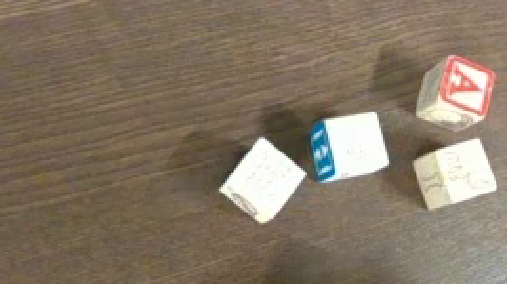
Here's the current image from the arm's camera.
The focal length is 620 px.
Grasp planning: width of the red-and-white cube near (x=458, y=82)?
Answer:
1.5 inches
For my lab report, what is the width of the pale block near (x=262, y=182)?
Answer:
1.2 inches
